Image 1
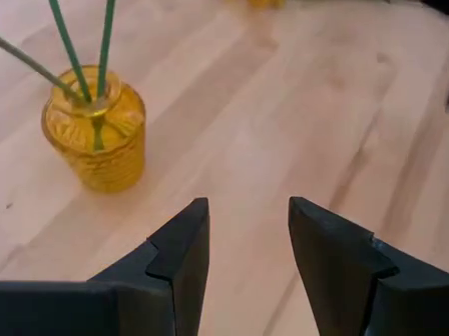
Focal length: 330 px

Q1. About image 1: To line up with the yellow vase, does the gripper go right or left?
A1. left

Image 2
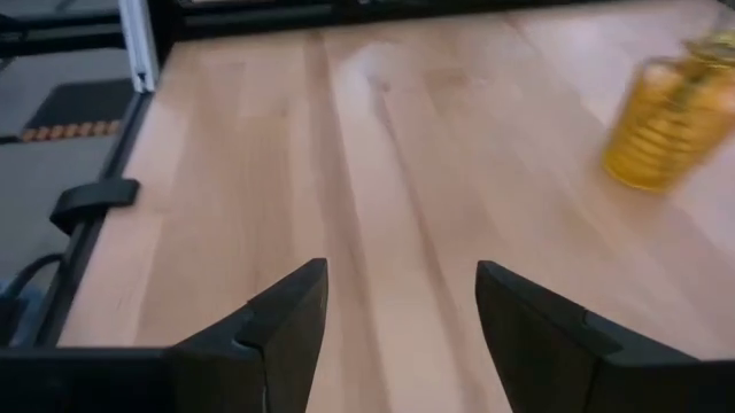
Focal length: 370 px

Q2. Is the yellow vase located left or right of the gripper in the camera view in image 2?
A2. right

